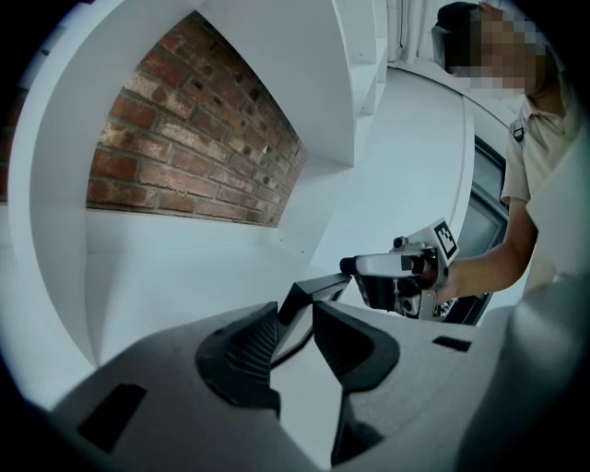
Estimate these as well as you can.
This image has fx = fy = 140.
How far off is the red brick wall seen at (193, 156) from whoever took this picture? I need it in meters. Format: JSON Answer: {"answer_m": 0.294}
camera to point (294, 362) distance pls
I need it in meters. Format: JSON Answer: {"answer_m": 0.178}
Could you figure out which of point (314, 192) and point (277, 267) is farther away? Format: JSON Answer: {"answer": "point (314, 192)"}
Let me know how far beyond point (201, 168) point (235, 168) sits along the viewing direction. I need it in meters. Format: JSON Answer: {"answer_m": 0.104}
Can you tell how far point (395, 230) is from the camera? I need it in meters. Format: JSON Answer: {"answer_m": 0.541}
